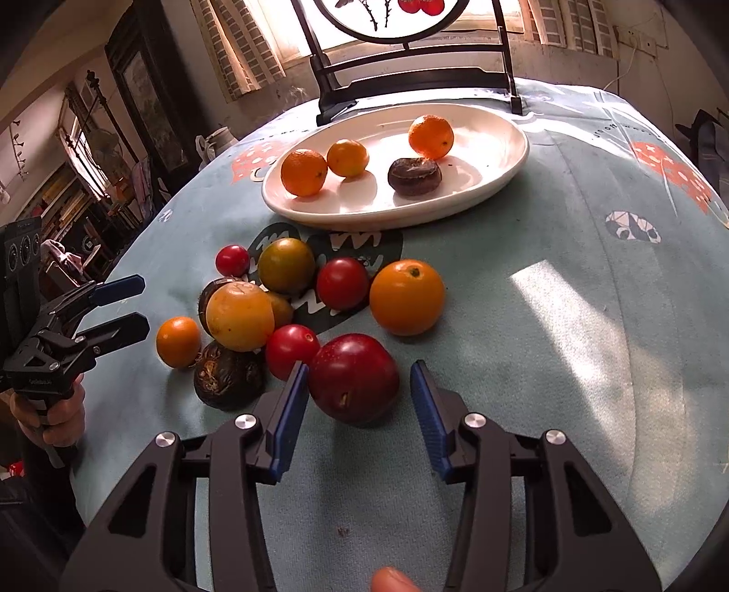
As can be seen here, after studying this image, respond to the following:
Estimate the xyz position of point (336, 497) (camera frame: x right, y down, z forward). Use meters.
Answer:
(-0.011, 0.089, 0.102)

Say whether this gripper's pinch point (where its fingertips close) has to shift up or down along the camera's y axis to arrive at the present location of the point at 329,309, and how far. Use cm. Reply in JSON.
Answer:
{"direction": "up", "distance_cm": 2.9}

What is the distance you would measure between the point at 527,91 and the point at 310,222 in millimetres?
537

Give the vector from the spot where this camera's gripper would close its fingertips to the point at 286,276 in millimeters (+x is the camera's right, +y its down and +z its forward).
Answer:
(-47, -50, 40)

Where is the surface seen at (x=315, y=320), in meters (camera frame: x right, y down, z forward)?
(-0.028, 0.015, 0.172)

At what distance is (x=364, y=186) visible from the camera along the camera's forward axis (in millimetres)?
237

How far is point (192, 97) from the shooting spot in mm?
1065

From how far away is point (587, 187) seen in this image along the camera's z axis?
160mm

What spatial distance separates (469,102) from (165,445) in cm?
52.0

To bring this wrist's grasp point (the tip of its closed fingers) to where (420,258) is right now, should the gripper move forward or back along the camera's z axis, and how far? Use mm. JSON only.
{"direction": "forward", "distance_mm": 39}

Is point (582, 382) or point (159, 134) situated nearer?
point (582, 382)

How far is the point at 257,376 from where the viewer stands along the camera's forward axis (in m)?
0.14

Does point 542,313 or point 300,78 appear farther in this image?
point 300,78

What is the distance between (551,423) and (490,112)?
11.59 inches

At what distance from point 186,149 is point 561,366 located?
1779mm

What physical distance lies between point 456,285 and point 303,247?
98 millimetres

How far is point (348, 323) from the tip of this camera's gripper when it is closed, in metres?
0.04

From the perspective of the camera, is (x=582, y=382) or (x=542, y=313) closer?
(x=582, y=382)

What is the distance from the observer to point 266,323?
0.14 metres

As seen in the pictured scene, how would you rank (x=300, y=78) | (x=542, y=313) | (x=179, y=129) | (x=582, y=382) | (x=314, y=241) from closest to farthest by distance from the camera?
(x=582, y=382), (x=542, y=313), (x=314, y=241), (x=300, y=78), (x=179, y=129)

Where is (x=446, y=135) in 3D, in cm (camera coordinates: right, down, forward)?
(7.6, -14.3, 21.2)

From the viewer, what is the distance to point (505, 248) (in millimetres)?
154

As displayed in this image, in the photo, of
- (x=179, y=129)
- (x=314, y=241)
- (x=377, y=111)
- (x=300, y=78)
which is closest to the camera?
(x=314, y=241)

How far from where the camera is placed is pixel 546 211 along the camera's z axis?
16.1cm

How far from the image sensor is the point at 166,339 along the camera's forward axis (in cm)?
15.9

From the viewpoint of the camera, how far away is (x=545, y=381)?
102 millimetres

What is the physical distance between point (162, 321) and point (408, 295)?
0.771 feet
